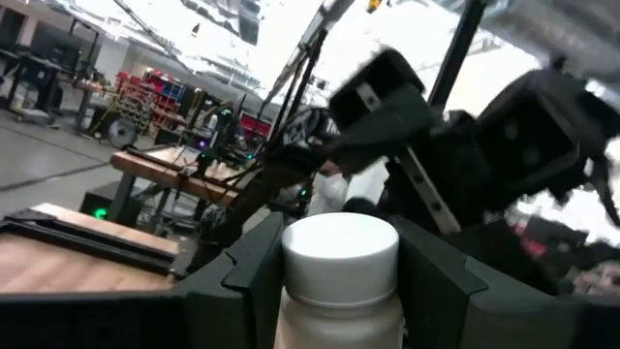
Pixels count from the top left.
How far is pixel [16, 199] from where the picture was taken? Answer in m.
Around 2.525 metres.
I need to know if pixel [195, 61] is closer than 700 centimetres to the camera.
Yes.
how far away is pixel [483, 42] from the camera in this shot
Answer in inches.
Around 127.6 inches.
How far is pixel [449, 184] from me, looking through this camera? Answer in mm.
Around 188 millimetres.
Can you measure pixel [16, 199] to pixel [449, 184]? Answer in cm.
Around 341.2 centimetres.
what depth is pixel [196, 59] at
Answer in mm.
Around 5247 millimetres.
